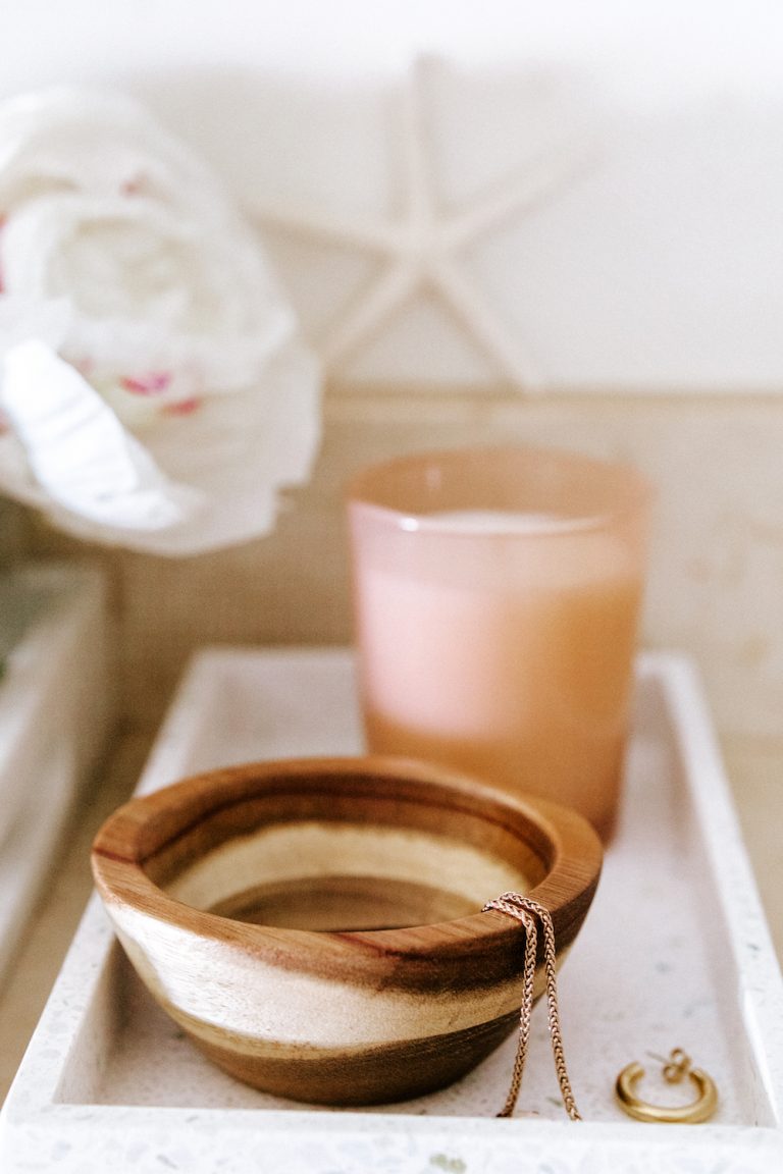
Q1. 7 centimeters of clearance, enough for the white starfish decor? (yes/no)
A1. no

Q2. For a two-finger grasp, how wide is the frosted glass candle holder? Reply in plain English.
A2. Side to side, the width of the frosted glass candle holder is about 7.2 centimeters.

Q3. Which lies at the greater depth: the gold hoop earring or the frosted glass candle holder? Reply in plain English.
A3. Comparing how far the gold hoop earring and the frosted glass candle holder are from the camera, the farther is the frosted glass candle holder.

